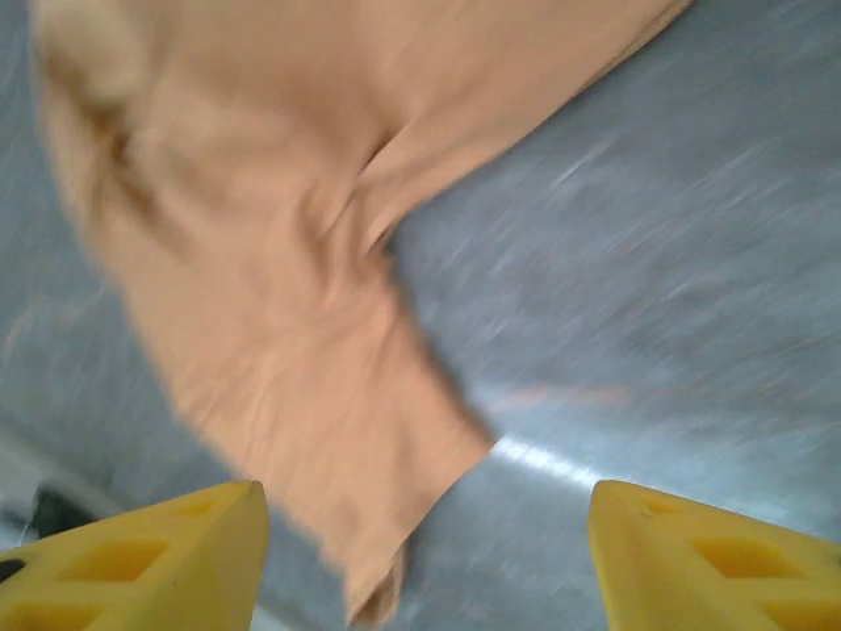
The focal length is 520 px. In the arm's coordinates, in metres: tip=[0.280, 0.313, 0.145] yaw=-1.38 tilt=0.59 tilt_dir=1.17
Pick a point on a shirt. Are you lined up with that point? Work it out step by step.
Shirt: pixel (262, 237)
Going straight down, the gripper lands at: (584, 362)
Offset right in the picture ≈ -0.168 m
Offset up in the picture ≈ 0.050 m
Picture right, in the arm's axes = (cos(yaw), sin(yaw)) = (cos(-1.38), sin(-1.38)) = (0.190, -0.982)
Picture up, in the arm's axes = (-sin(yaw), cos(yaw)) = (0.982, 0.190)
Move = offset right * picture right + offset up * picture up = -0.168 * (0.190, -0.982) + 0.050 * (0.982, 0.190) = (0.017, 0.174) m
New position = tip + move = (0.280, 0.313) + (0.017, 0.174) = (0.297, 0.487) m
Length of the move = sqrt(0.017^2 + 0.174^2) = 0.175 m
Lined up (within 0.02 m)? 0.175 >= 0.02, so no
